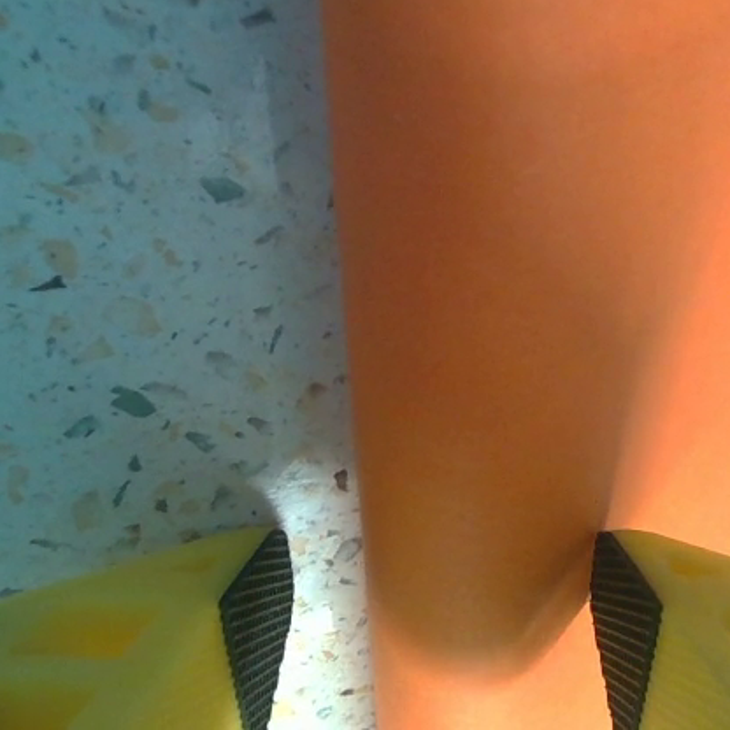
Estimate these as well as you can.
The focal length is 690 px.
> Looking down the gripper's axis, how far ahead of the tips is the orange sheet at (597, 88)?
13 millimeters
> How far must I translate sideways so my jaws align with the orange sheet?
right: 17 millimeters
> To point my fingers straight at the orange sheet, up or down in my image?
up
